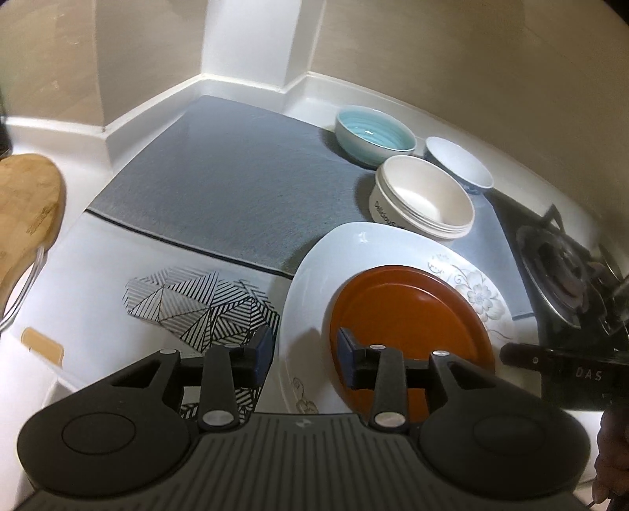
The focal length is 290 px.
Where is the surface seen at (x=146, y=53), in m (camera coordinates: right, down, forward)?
(-0.200, -0.263, 0.252)

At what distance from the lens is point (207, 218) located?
0.268m

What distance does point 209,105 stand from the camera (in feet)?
1.278

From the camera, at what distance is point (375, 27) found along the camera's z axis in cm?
39.1

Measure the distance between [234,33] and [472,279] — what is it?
46.6 centimetres

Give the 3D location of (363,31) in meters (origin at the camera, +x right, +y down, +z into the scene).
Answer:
(0.106, -0.426, 0.403)

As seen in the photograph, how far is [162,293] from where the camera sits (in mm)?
206

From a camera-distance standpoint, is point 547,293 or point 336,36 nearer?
point 547,293

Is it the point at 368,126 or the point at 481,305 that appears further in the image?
the point at 368,126

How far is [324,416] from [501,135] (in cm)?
64.6

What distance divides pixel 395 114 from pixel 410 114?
3.0 centimetres

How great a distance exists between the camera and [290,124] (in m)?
0.410

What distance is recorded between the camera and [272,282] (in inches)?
9.53

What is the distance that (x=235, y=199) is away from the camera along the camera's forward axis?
0.292 m

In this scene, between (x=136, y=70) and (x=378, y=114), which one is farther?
(x=378, y=114)

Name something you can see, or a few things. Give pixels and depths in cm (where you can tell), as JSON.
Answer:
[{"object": "wooden board", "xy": [27, 197]}, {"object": "large white flowered plate", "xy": [314, 275], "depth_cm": 20.0}, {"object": "black-and-white patterned trivet", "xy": [196, 303], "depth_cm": 21.1}, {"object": "orange plate", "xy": [409, 318], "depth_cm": 20.9}, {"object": "grey mat", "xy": [220, 177], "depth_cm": 30.7}]

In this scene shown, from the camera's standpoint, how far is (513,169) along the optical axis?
493mm

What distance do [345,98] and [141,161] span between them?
0.401 meters
